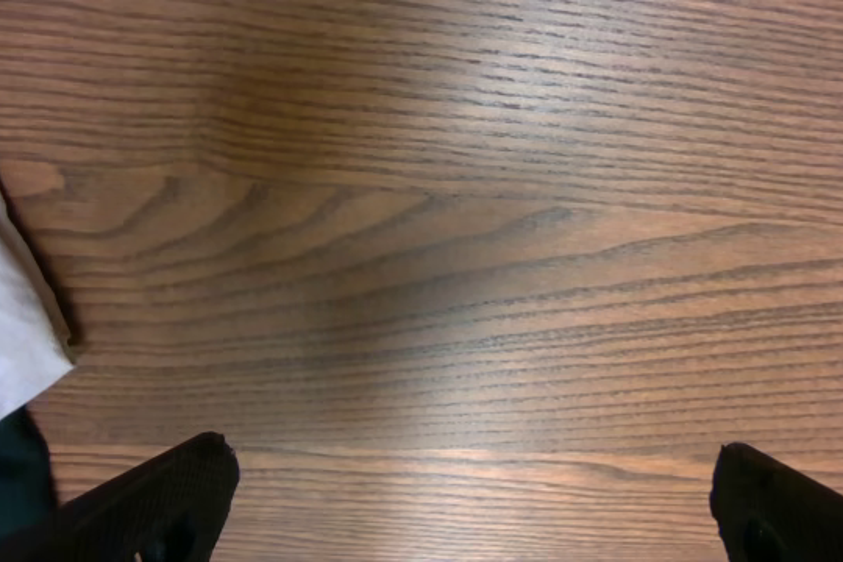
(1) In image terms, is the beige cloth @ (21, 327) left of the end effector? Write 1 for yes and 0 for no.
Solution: 1
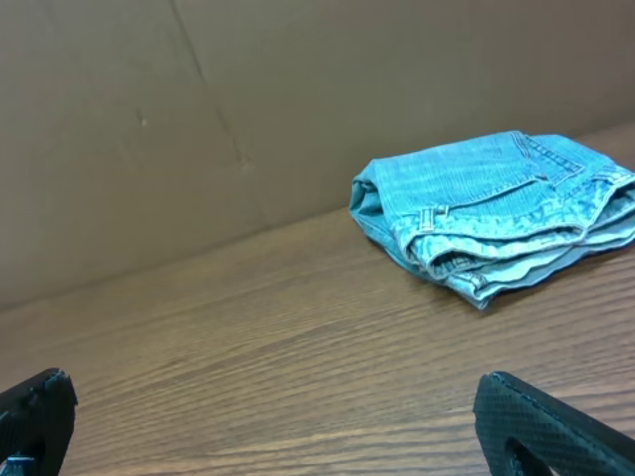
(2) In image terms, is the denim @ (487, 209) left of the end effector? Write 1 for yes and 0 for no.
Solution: 0
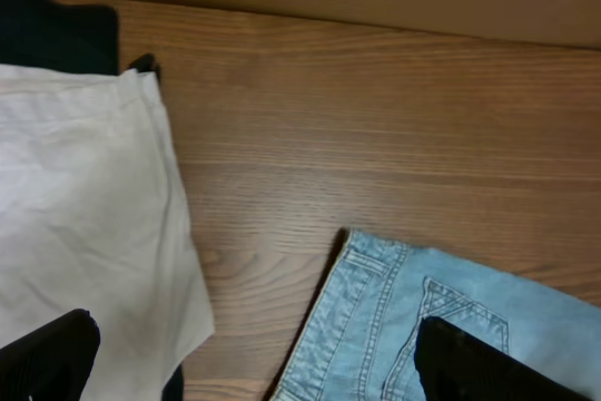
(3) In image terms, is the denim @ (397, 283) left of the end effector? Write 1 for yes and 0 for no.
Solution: 0
